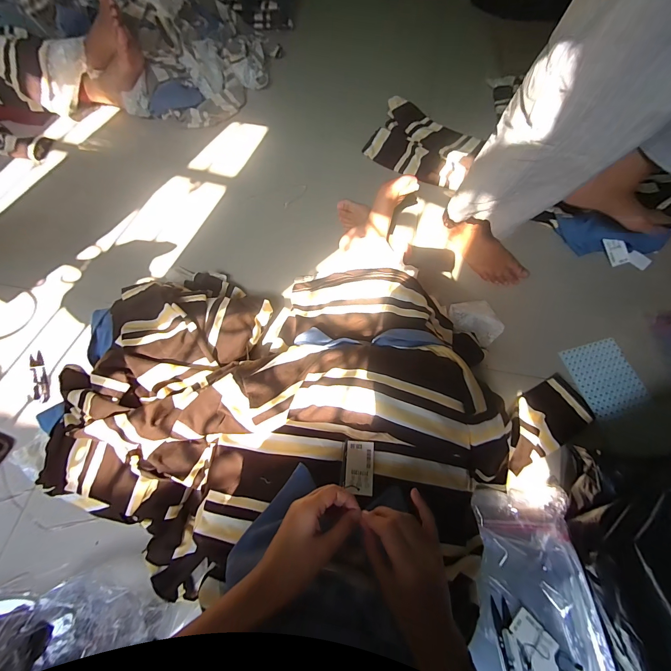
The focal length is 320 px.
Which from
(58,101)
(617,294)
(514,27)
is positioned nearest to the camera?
(617,294)

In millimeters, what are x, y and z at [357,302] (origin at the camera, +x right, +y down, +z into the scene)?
(37, -56, 528)

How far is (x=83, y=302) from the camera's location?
0.708m

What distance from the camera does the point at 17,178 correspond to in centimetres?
82.5

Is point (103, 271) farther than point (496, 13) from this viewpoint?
No

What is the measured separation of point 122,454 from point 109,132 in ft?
3.422

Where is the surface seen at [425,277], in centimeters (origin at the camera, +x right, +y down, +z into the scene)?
(20.2, -12.9, 70.7)

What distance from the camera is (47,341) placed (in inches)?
25.99

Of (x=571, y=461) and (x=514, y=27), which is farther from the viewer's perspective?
(x=514, y=27)

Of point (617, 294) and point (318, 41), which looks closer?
point (617, 294)

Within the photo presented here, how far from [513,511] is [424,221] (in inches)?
24.57

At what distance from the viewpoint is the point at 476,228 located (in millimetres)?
689

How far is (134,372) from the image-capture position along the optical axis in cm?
49.4

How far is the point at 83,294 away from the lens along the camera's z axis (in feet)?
2.338

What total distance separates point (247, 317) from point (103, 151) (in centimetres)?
90.4

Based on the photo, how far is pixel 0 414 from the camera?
1.956ft

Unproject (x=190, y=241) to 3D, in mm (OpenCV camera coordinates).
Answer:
(-353, -227, 769)

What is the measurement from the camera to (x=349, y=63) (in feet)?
3.459

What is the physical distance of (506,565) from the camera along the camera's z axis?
49.9 centimetres

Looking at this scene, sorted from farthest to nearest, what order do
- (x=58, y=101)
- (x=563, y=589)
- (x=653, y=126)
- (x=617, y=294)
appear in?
1. (x=58, y=101)
2. (x=617, y=294)
3. (x=563, y=589)
4. (x=653, y=126)

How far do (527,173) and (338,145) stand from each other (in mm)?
572

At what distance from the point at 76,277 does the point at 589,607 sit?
1.129 m

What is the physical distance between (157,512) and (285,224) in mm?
642
